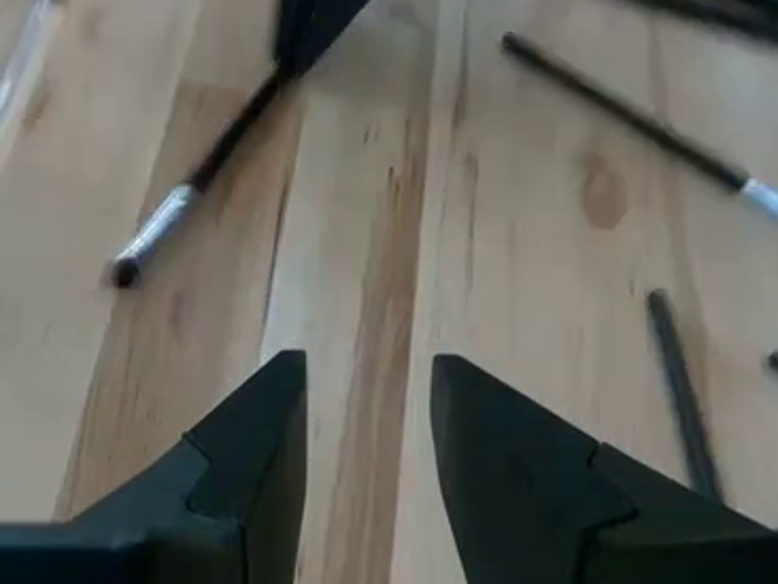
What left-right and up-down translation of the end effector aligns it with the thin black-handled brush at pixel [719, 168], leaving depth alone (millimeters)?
Move 137 mm right and 4 mm up to align with the thin black-handled brush at pixel [719, 168].

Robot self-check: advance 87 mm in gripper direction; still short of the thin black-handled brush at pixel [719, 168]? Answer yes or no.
yes

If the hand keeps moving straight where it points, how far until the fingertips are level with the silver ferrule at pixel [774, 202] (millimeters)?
148 mm from the fingertips.

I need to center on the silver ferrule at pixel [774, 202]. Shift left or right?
Going by the photo, right.

